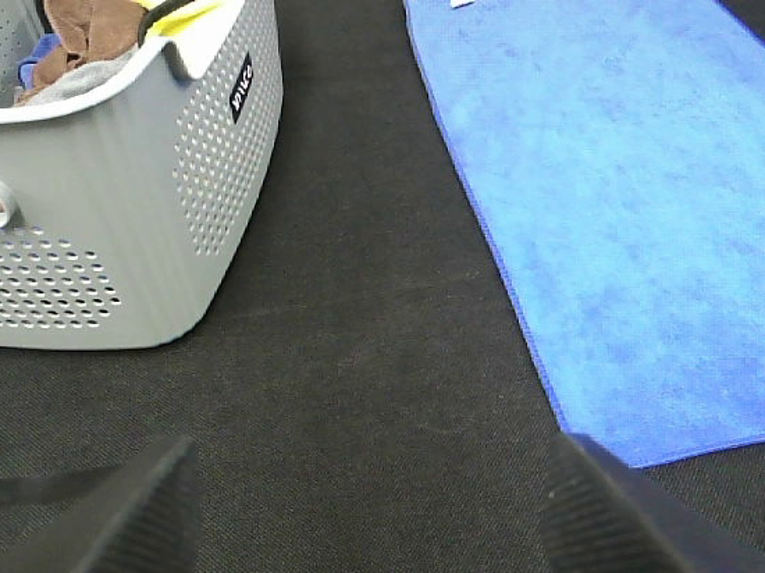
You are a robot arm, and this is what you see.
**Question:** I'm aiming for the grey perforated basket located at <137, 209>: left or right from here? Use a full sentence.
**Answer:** With the gripper as reference, the grey perforated basket located at <137, 209> sits to the left.

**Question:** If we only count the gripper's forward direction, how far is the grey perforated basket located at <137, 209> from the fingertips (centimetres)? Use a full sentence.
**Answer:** The grey perforated basket located at <137, 209> lies ahead of the gripper tips, along the gripper axis, by 26.9 cm.

